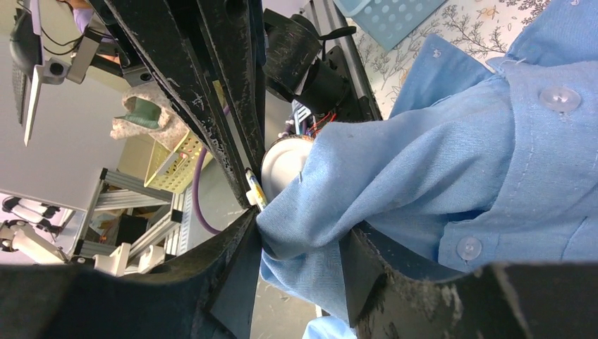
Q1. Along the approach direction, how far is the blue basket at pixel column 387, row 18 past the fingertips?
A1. 290 mm

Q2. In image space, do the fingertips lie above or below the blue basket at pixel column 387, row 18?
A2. Below

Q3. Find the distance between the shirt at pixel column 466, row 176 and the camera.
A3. 118 mm

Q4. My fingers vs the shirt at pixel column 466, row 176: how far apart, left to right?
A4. Right by 65 mm

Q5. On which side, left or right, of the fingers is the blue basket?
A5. Right

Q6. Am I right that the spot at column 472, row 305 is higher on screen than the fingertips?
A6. No

